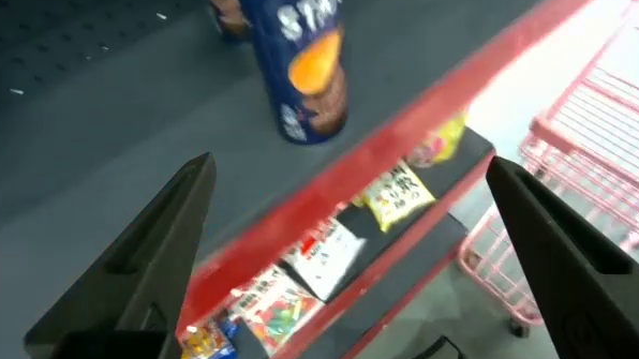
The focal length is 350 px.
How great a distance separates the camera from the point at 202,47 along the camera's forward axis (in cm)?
40.0

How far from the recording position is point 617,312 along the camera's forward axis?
0.067 meters

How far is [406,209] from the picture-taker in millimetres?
704

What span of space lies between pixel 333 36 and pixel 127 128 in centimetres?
23.7

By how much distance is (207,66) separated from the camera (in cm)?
38.1

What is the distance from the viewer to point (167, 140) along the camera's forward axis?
33.2cm

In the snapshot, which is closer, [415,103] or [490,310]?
[415,103]

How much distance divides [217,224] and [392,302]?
0.851 metres

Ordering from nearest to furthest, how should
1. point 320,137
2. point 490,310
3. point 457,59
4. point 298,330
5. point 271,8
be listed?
point 271,8, point 320,137, point 457,59, point 298,330, point 490,310

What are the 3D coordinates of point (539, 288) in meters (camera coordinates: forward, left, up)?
(0.094, -0.060, -0.030)

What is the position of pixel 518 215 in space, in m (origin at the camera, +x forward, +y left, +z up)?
(0.103, -0.059, -0.011)

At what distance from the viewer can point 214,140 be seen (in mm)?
324

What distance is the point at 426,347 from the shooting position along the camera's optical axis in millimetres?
1019

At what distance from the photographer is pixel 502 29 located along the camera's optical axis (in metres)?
0.370

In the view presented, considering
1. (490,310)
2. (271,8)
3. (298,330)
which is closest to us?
(271,8)

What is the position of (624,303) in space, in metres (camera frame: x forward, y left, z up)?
(0.067, -0.060, -0.025)

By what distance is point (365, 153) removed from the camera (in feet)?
1.004

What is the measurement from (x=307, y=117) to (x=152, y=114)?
0.180 meters

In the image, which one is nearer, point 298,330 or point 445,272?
point 298,330

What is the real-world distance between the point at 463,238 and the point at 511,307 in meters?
0.229

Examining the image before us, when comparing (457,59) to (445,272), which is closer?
(457,59)

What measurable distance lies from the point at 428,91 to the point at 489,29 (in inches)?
4.53

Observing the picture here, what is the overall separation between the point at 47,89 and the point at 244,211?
0.302 meters
